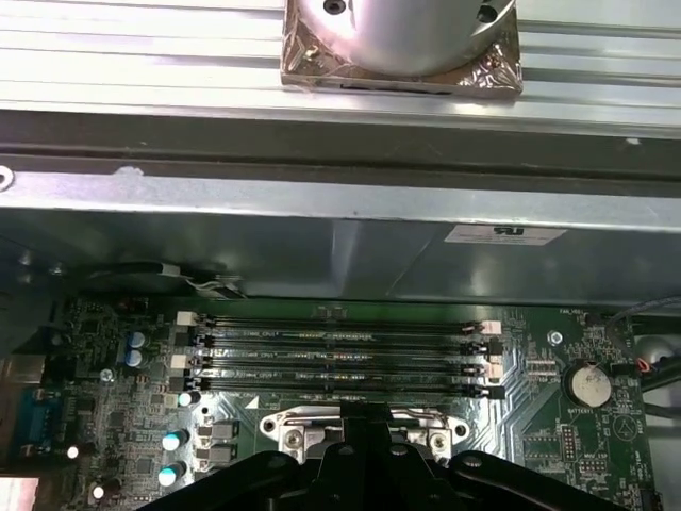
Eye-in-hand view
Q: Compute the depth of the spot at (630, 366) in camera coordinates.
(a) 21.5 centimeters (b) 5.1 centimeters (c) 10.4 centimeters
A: a
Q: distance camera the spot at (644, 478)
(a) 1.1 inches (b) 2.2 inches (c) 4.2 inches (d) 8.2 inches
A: d
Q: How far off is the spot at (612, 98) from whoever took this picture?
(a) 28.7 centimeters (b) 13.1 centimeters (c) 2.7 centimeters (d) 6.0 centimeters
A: a
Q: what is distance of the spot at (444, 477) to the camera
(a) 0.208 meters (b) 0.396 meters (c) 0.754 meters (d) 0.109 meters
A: d
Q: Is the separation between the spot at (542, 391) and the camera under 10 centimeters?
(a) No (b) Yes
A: a
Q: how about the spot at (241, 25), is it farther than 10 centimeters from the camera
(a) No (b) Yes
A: b
